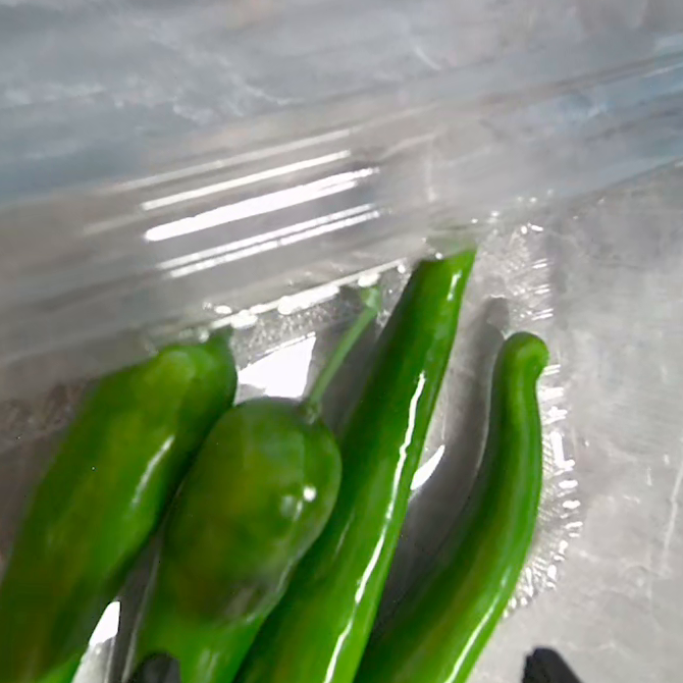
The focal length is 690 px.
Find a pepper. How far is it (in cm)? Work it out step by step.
Location: (143, 423)
Opposite edges: (16, 542), (118, 592)
Size in the image = √((118 − 16)² + (592 − 542)²) = 114 px
True size ≈ 1.8 cm
Distance from the camera = focal length × true size / size in the image = 690 × 1.8 / 114 = 10.9 cm
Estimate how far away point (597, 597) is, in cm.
19.3
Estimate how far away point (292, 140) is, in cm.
13.5
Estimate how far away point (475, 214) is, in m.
0.157
